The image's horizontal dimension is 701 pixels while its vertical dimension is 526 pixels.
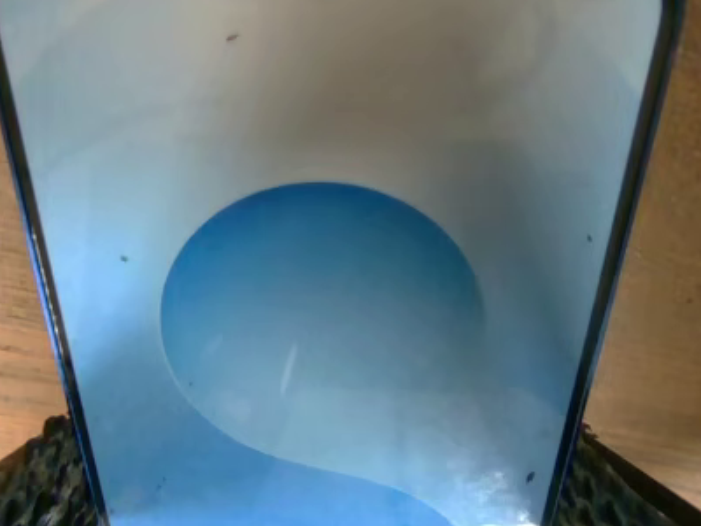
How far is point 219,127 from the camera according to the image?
2.54 inches

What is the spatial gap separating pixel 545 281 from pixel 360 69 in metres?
0.035

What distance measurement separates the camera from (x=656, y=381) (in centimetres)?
19.3

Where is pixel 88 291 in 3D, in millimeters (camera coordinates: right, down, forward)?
(-34, 4, 73)

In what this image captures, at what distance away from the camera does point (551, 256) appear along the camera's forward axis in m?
0.072

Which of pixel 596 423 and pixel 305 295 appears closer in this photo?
pixel 305 295

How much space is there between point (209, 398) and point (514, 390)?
43 millimetres

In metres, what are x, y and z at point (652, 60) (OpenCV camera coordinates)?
(0.033, -0.022, 0.062)

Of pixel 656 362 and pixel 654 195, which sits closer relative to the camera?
pixel 654 195

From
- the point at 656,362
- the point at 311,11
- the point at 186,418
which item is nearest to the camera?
the point at 311,11

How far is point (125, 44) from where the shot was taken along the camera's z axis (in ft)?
0.201

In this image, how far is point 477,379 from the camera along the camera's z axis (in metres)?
0.080

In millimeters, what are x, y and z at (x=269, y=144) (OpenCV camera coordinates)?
(-9, -14, 65)

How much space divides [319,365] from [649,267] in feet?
0.426

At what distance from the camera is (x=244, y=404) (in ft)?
0.266

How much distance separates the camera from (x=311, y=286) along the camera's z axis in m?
0.073

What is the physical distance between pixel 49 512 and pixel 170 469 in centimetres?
1.7

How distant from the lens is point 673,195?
0.157 m

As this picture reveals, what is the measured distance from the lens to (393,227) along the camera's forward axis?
0.070 meters

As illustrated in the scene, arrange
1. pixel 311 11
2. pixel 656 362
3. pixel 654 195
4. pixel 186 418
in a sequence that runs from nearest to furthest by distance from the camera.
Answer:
pixel 311 11 < pixel 186 418 < pixel 654 195 < pixel 656 362

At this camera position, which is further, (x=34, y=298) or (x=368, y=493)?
(x=34, y=298)

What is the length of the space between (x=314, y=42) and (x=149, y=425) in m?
0.058

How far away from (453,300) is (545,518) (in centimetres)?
4.4
